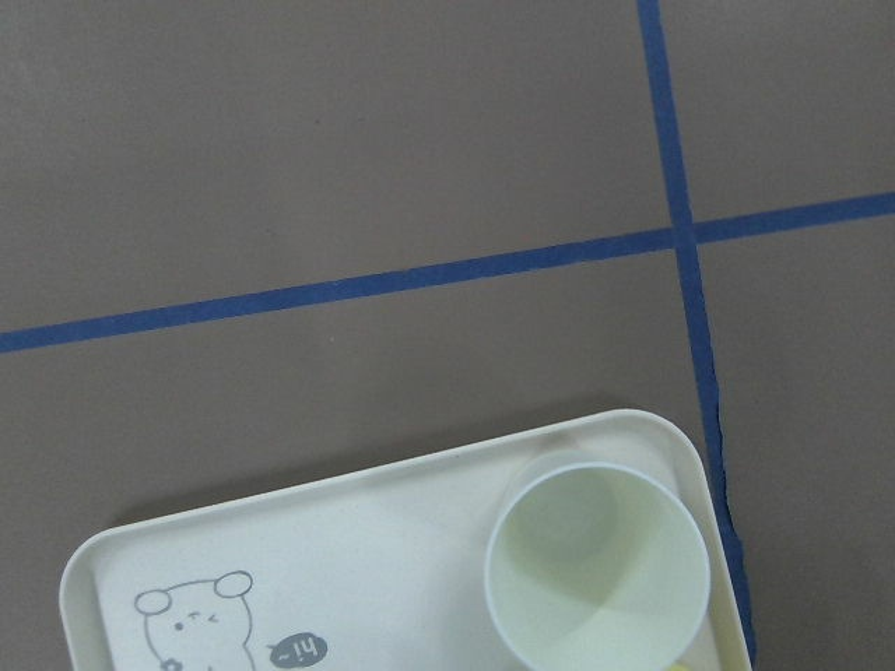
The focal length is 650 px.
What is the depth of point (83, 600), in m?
0.285
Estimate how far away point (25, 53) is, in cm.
29.5
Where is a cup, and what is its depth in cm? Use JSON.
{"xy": [597, 580], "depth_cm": 28.0}
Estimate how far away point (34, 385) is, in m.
0.291
